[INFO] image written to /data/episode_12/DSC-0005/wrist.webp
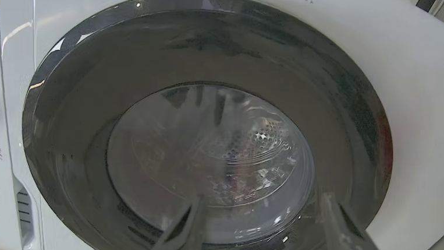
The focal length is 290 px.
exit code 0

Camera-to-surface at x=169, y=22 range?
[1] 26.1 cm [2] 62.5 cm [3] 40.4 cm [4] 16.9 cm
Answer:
[1] 26.1 cm
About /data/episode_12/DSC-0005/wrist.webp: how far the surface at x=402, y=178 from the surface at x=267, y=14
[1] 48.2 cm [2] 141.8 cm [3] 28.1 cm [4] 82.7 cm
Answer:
[3] 28.1 cm
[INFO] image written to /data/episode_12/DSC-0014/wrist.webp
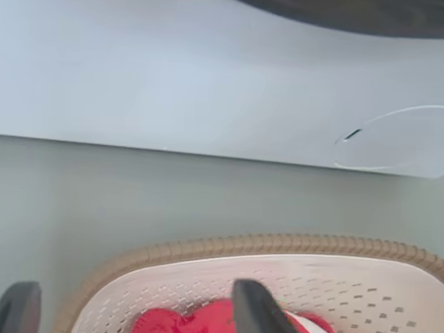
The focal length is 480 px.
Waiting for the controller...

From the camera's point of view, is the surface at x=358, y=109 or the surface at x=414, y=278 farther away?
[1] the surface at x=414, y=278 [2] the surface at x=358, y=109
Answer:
[2] the surface at x=358, y=109
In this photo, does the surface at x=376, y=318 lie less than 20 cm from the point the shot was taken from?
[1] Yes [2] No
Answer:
[2] No
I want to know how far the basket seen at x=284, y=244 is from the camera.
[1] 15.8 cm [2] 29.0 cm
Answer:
[2] 29.0 cm
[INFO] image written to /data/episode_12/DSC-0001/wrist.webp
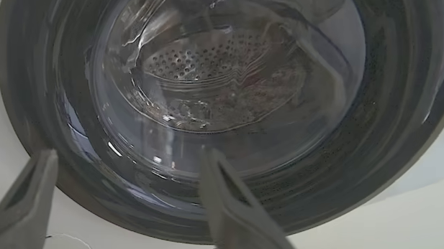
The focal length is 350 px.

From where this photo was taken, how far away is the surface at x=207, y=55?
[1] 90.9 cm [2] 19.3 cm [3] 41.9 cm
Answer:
[3] 41.9 cm
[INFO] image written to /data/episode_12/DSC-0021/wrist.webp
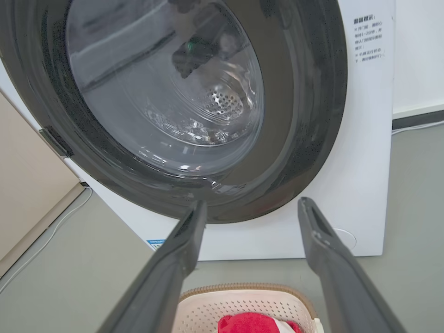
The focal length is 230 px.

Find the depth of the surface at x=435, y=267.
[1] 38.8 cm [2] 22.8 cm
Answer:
[1] 38.8 cm
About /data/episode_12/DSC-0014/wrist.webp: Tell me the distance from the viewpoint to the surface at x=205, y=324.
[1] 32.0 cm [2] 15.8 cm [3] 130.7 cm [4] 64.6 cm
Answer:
[1] 32.0 cm
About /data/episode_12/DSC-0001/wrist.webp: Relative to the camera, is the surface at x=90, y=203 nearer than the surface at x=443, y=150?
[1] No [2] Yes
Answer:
[2] Yes
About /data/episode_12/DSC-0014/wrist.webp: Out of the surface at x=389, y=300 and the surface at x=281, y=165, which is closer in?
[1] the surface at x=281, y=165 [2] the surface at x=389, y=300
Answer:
[2] the surface at x=389, y=300
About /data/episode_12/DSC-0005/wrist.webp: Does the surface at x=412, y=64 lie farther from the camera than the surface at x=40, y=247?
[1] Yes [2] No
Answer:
[2] No
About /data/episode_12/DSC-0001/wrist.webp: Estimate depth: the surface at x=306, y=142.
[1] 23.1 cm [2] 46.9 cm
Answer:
[2] 46.9 cm
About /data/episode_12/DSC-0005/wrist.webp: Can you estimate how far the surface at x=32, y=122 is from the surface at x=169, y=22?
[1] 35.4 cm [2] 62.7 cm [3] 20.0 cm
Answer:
[3] 20.0 cm
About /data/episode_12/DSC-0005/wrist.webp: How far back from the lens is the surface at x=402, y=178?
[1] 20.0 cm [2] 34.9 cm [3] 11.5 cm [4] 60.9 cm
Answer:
[2] 34.9 cm
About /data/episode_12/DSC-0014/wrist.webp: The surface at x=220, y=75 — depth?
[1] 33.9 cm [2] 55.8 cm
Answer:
[1] 33.9 cm
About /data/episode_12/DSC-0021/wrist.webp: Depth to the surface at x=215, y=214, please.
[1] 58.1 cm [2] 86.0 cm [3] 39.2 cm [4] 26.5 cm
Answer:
[3] 39.2 cm
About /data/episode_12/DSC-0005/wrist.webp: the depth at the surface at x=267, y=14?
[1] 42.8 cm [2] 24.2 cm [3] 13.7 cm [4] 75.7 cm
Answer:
[2] 24.2 cm
